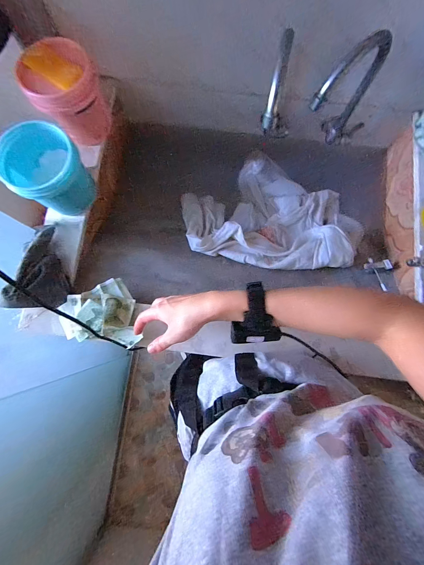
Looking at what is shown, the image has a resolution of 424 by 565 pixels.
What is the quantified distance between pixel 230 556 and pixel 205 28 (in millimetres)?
755

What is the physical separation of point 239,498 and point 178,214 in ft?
1.887

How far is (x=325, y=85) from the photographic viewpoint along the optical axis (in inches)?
15.37

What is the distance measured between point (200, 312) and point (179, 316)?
3.0 centimetres

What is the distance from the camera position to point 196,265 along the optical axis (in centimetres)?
55.8

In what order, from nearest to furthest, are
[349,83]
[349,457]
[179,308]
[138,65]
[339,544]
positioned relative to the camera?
1. [339,544]
2. [349,457]
3. [179,308]
4. [349,83]
5. [138,65]

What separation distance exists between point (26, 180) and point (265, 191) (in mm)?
508

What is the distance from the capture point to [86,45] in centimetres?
50.2

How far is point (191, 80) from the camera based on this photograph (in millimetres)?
567

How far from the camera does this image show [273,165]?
64.6cm

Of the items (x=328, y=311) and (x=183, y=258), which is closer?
(x=328, y=311)

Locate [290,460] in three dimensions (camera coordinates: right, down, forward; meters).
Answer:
(0.062, 0.141, 0.199)

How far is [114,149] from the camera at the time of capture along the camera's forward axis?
2.030 ft

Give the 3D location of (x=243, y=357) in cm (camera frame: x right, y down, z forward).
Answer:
(5.1, 12.0, 40.1)

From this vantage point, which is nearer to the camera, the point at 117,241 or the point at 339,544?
the point at 339,544

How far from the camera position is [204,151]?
64.8 centimetres

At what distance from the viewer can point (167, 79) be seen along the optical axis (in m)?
0.567

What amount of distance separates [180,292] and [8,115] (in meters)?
0.851

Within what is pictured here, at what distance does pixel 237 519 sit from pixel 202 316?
0.194 m

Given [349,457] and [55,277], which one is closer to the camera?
[349,457]

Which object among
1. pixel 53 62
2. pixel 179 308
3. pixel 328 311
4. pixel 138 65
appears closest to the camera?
pixel 328 311

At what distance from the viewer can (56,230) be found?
1.586 ft

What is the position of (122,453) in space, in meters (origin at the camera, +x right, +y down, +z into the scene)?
(-0.417, 0.800, 1.178)
